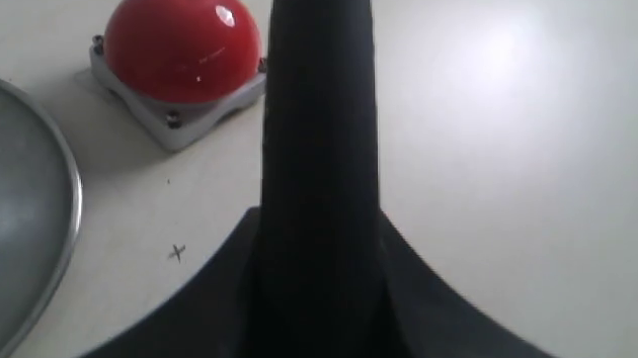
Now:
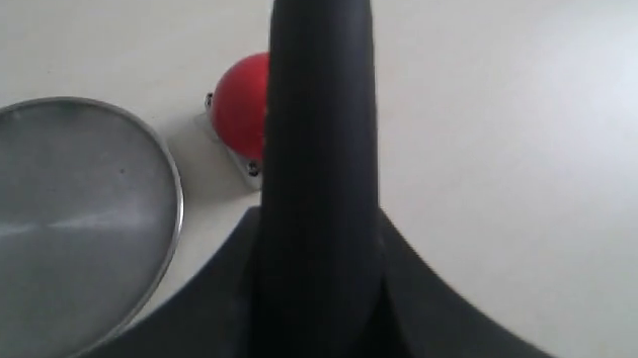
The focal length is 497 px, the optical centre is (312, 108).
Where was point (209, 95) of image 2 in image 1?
[96, 38]
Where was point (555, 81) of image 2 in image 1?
[457, 25]
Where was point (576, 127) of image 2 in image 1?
[486, 64]
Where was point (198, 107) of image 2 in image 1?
[80, 61]
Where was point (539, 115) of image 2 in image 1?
[453, 55]
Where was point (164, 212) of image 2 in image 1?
[51, 191]
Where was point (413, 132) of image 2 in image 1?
hidden
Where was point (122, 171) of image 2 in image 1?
out of view
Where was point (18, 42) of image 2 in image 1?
out of view
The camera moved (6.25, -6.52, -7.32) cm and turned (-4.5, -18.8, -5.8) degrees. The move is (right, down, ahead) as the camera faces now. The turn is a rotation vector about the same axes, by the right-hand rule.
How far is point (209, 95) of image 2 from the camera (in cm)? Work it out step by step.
In image 1: (96, 38)
Lens distortion: small
Corrected for the turn = (96, 38) rotated by (4.5, 18.8, 5.8) degrees = (279, -8)
Disparity in y = -8 − 95 = -103 px
Pixels from centre = -8 − 108 = -116 px
Depth = (focal length × move down − pixels from centre × move ahead) ÷ disparity = (497 × (-6.52) − (-116) × (-7.32)) ÷ (-103) = (-3240.44 − 849.12) ÷ (-103) = -4089.56 ÷ (-103) = 39.7 cm
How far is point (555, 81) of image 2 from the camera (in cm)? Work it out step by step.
In image 1: (457, 25)
Lens distortion: small
Corrected for the turn = (457, 25) rotated by (4.5, 18.8, 5.8) degrees = (678, -7)
Disparity in x = 678 − 555 = 123 px
Pixels from centre = 678 − 312 = 366 px
Depth = (focal length × move right − pixels from centre × move ahead) ÷ disparity = (497 × 6.25 − 366 × (-7.32)) ÷ 123 = (3106.25 − (-2679.12)) ÷ 123 = 5785.37 ÷ 123 = 47.0 cm
